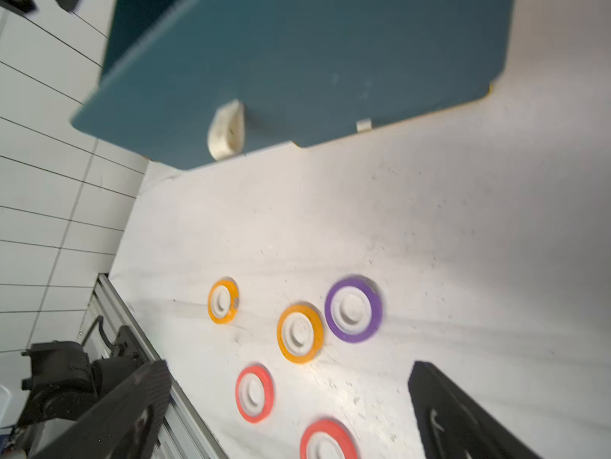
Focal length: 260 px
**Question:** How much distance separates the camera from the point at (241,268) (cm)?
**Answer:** Approx. 34.5cm

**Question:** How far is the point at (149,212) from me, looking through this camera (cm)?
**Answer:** Approx. 53.3cm

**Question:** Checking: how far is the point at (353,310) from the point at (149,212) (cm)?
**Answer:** Approx. 48.7cm

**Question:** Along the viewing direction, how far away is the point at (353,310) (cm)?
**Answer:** Approx. 24.9cm

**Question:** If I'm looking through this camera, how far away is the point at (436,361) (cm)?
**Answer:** Approx. 20.6cm

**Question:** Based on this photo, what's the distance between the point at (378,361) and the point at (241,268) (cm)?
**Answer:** Approx. 20.0cm

